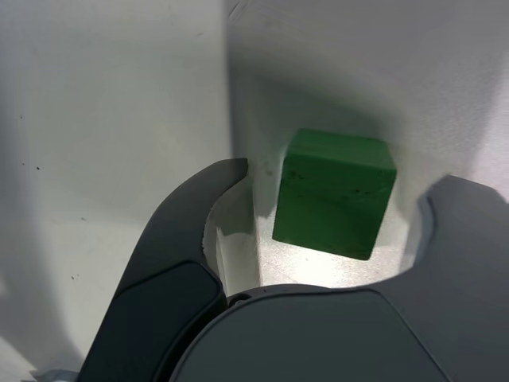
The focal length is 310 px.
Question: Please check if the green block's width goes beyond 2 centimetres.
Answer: Yes

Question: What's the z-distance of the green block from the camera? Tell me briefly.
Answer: Maybe 11.2 centimetres.

